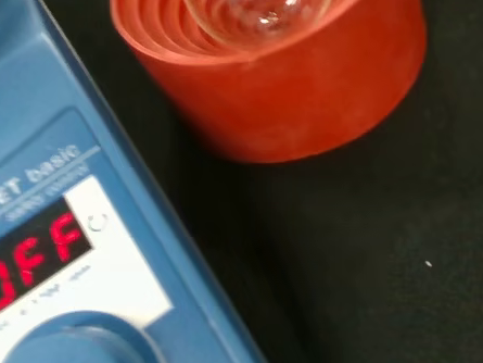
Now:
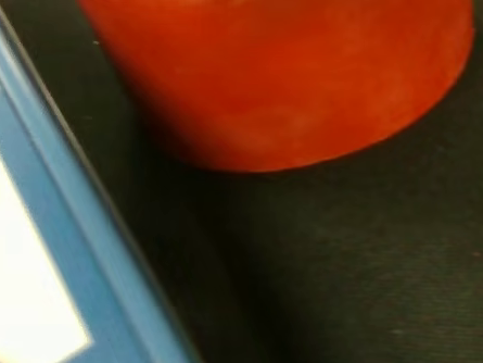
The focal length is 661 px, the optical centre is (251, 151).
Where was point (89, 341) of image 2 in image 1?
[171, 306]
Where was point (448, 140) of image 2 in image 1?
[399, 141]
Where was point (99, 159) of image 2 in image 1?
[151, 150]
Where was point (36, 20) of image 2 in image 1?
[86, 20]
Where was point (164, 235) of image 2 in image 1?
[203, 212]
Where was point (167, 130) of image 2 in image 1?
[200, 135]
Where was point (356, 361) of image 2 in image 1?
[329, 299]
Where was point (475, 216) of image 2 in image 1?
[411, 200]
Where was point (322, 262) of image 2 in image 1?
[310, 233]
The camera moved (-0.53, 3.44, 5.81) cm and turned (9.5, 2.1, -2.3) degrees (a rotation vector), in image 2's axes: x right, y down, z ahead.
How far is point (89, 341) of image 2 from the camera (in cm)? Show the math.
In image 1: (171, 306)
Lens distortion: small
With the camera's turn undone = (171, 306) rotated by (-9.5, -2.1, 2.3) degrees = (132, 425)
Disparity in y = 425 - 341 = 84 px
Pixels from centre = 425 - 151 = 274 px
Depth = (focal length * move down - pixels from centre * move ahead) / disparity = (661 * 3.44 - 274 * 5.81) / 84 = (2273.84 - 1591.94) / 84 = 681.9 / 84 = 8.1 cm
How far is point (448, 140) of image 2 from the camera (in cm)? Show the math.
In image 1: (399, 141)
Lens distortion: small
With the camera's turn undone = (399, 141) rotated by (-9.5, -2.1, 2.3) degrees = (373, 257)
Disparity in y = 257 - 140 = 117 px
Pixels from centre = 257 - 151 = 106 px
Depth = (focal length * move down - pixels from centre * move ahead) / disparity = (661 * 3.44 - 106 * 5.81) / 117 = (2273.84 - 615.86) / 117 = 1657.98 / 117 = 14.2 cm
